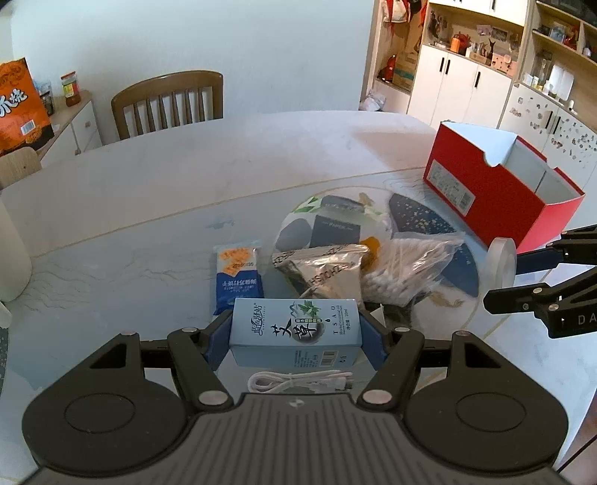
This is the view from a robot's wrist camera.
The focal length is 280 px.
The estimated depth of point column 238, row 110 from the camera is 112 centimeters.
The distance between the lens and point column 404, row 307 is 23 centimeters.
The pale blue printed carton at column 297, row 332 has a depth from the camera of 13 centimeters.
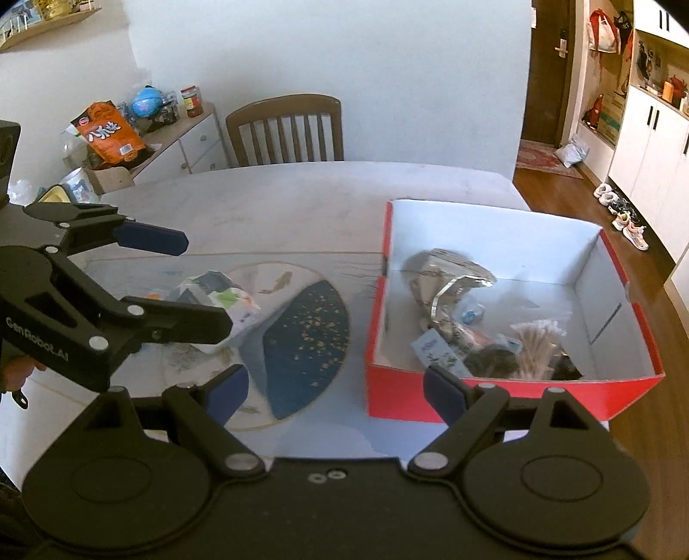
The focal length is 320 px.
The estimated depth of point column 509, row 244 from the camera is 33 centimeters.
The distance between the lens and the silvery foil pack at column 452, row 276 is 31 centimeters.
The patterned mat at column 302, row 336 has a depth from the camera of 36 centimeters.
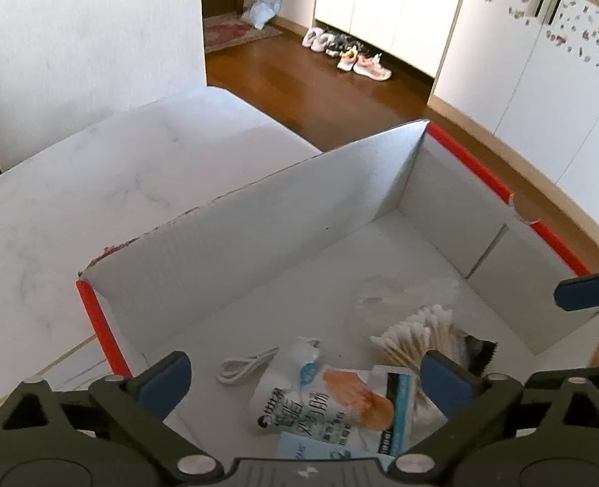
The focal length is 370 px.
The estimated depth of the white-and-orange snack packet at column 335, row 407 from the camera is 22 centimeters.
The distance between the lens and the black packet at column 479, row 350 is 25 centimeters.
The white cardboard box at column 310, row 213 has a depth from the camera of 27 centimeters.
